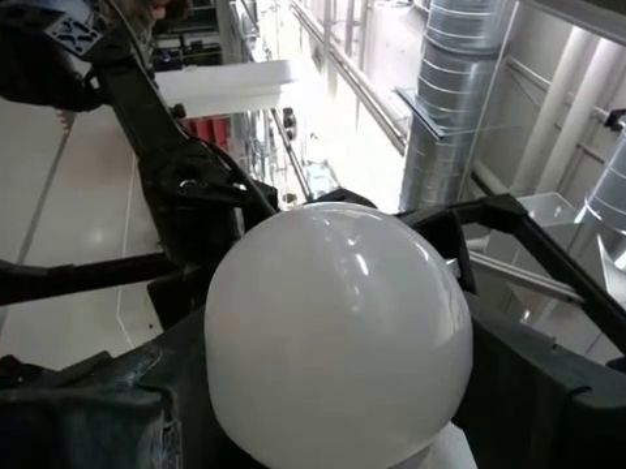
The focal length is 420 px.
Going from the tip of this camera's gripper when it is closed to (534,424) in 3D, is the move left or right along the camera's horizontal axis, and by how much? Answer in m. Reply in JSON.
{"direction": "right", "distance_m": 0.027}

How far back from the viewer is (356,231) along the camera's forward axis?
0.09m

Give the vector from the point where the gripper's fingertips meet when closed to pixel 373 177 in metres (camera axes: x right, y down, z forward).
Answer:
(0.625, -0.615, 4.349)

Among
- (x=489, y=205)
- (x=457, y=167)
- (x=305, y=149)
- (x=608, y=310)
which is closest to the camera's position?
(x=608, y=310)

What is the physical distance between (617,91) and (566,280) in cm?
184.4

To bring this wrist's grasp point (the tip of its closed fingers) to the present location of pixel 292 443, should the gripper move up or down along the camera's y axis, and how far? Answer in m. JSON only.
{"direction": "down", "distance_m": 0.018}

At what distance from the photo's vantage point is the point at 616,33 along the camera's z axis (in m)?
1.10

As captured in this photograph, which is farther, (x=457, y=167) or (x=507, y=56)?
(x=457, y=167)

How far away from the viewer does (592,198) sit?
1.60m

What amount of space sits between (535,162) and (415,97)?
95.8 centimetres

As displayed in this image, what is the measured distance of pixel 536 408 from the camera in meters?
0.07

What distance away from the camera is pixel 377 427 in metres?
0.08

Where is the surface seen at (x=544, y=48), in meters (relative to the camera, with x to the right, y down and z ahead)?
(1.265, -1.016, 2.321)

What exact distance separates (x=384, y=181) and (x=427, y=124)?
1399mm

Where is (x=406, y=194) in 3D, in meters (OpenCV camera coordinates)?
(0.745, -0.319, 3.408)

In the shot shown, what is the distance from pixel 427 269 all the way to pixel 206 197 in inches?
7.72

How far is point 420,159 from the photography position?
10.164 feet

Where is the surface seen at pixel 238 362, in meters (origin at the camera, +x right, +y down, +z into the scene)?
(-0.014, 0.023, 0.077)

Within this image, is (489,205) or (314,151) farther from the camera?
(314,151)

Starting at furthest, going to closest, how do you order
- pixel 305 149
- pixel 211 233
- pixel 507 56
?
pixel 305 149
pixel 507 56
pixel 211 233

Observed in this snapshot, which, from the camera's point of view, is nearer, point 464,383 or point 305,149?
point 464,383

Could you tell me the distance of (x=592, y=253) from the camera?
1.65 meters

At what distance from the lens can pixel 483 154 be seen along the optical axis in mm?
3029

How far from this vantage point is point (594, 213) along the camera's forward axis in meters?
1.59

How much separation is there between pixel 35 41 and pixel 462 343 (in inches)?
16.54

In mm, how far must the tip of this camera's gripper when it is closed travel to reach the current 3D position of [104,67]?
344

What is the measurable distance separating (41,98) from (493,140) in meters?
2.97
